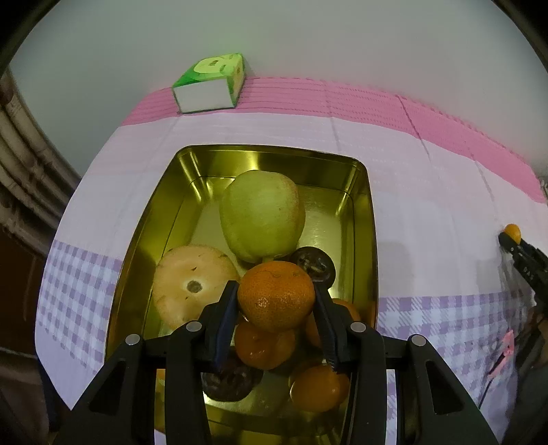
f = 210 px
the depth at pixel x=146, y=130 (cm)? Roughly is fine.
about 28 centimeters
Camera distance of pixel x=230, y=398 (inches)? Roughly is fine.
about 4 inches
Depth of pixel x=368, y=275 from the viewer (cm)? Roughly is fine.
about 13 centimeters
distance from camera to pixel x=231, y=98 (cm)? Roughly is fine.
about 27 centimeters
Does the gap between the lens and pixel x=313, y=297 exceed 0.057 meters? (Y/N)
Y
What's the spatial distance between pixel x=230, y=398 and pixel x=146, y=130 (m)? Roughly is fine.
about 0.38 meters
